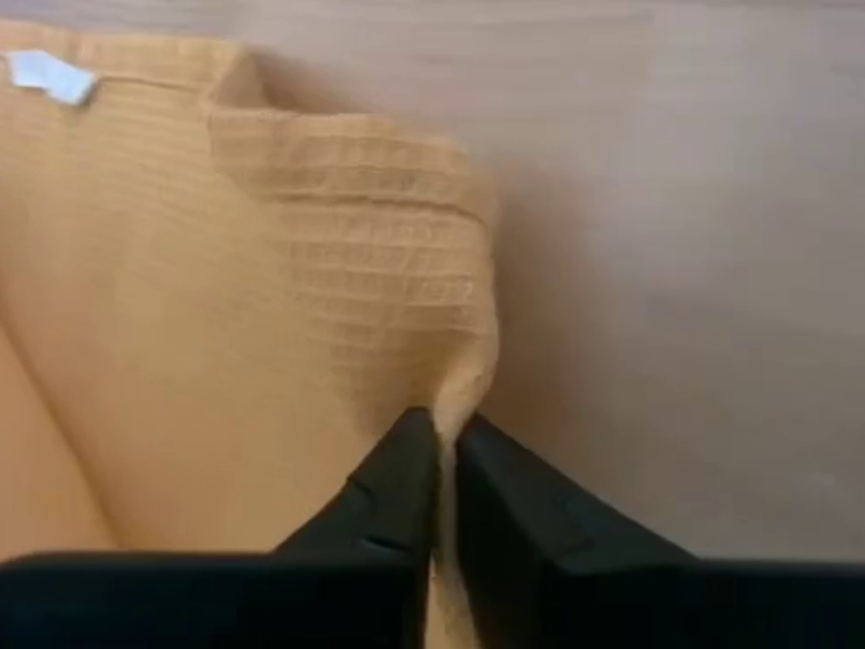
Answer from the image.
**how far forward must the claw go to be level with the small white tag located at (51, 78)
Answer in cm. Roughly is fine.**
~10 centimetres.

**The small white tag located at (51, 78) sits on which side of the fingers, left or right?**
Left.

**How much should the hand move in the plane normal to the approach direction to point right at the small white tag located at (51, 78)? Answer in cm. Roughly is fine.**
Left 11 centimetres, then up 6 centimetres.

